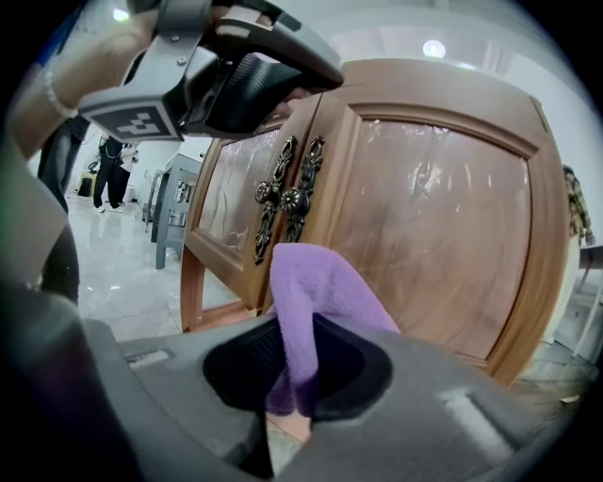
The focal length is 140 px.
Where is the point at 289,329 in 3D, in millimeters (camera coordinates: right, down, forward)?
(-8, 50, 73)

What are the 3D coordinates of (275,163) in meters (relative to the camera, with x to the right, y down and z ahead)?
(-0.031, -0.088, 0.147)

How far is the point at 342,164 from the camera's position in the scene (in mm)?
114

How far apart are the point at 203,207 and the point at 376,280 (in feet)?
1.047

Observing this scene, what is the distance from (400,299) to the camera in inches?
3.61

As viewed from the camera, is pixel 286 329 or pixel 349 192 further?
pixel 349 192

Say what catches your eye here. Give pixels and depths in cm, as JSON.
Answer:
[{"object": "sink cabinet", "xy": [433, 216], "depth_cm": 8.2}, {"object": "metal handles", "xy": [290, 198], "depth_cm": 11.3}]

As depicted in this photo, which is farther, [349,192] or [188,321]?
[188,321]

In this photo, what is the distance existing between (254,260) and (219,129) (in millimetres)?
129

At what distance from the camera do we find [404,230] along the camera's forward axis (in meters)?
0.094

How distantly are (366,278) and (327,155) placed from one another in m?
0.113

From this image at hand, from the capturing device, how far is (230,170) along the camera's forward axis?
21.2 centimetres

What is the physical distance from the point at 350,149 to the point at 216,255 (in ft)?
0.727

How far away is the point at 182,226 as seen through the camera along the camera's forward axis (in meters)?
1.314

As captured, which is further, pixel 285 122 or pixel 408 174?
pixel 285 122

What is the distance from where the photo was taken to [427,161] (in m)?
0.083

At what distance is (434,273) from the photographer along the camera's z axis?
0.263 ft

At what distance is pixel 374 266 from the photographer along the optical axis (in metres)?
0.104
